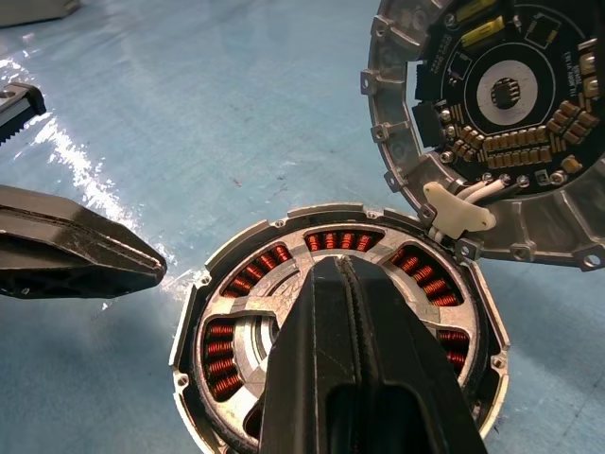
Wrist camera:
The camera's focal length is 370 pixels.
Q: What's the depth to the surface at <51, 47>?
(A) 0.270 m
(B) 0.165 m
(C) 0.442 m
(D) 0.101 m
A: C
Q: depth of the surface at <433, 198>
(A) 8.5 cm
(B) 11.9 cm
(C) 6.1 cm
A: B
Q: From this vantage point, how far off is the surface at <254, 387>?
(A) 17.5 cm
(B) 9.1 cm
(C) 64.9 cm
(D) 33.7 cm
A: B
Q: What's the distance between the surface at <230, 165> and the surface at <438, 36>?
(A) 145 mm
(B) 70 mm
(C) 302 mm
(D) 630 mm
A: A
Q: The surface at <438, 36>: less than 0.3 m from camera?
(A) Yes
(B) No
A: A
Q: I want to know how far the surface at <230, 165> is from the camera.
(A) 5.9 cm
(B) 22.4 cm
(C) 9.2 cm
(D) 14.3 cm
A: B
